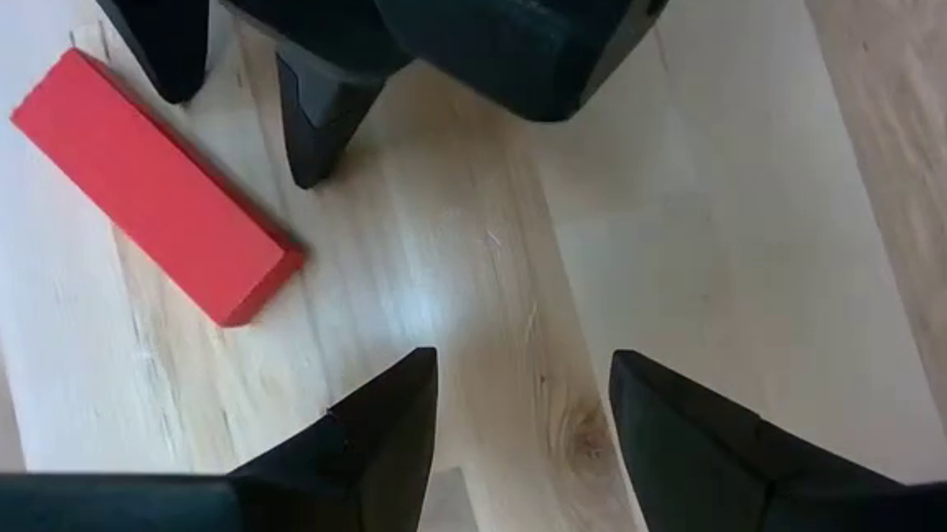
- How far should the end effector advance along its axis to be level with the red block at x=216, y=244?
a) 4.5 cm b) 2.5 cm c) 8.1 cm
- a
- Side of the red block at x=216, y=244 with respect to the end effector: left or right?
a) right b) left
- b
